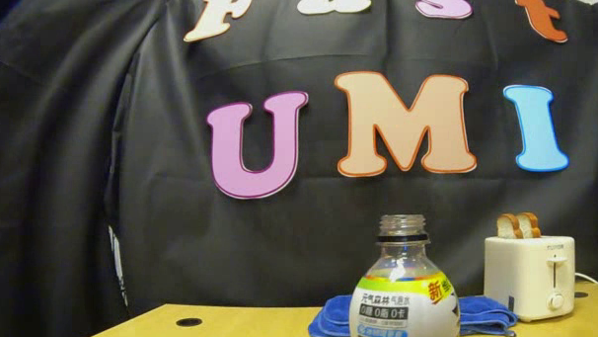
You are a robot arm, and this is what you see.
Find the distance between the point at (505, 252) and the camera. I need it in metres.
~0.455 metres.

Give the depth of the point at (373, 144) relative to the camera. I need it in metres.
~0.788 metres.

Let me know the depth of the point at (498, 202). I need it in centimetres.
~69.8 centimetres.

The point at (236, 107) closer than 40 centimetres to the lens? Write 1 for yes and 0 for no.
0

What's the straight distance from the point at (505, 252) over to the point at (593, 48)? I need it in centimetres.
~99.5 centimetres.

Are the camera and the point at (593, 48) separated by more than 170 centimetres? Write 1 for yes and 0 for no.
0

